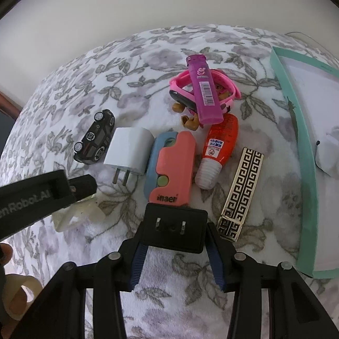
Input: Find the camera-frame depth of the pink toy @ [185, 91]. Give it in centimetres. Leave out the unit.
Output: 13.4
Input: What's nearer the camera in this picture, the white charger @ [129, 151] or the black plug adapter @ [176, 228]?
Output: black plug adapter
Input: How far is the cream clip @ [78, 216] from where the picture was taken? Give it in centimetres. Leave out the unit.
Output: 12.7
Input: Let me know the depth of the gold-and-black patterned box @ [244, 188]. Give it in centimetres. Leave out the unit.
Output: 11.9
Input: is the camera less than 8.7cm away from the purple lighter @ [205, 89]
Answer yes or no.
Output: no
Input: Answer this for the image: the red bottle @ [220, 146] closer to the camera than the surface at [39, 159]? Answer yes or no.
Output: yes
